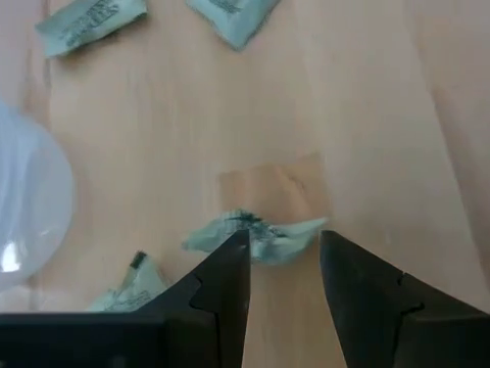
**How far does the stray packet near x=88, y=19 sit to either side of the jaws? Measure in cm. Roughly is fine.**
10 cm left.

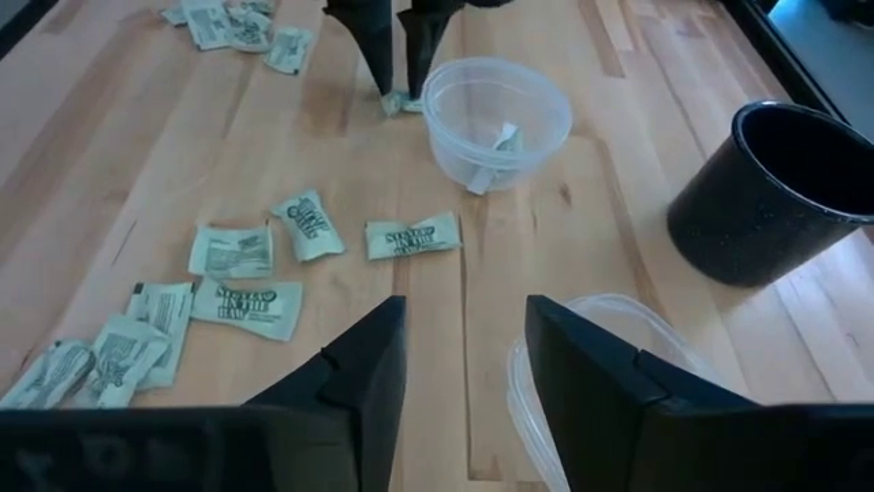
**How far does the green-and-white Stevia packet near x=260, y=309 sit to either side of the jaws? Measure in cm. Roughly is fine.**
11 cm left.

